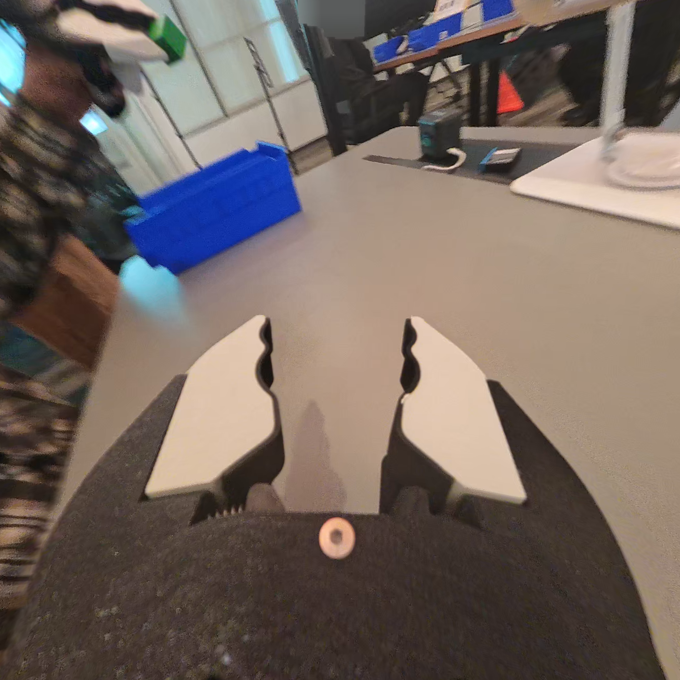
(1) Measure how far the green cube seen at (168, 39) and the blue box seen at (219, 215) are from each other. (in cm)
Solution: 21.0 centimeters
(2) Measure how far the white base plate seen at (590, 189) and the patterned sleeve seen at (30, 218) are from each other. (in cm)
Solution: 65.4 centimeters
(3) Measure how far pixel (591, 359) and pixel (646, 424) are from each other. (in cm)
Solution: 4.6 centimeters
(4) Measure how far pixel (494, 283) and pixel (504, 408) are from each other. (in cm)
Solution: 21.3 centimeters
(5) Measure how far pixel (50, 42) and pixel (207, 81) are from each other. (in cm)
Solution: 500.1 centimeters
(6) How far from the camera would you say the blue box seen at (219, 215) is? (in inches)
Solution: 18.9 inches
